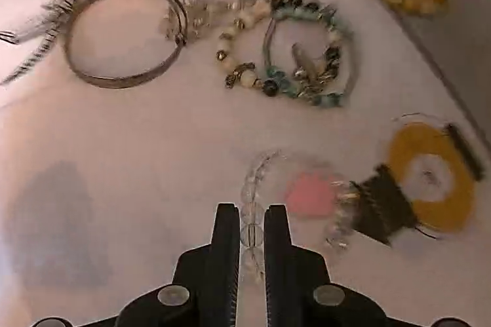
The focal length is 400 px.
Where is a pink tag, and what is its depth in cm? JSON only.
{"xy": [311, 194], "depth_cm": 17.0}
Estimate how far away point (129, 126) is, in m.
0.17
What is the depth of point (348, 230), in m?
0.16
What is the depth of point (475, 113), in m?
0.20
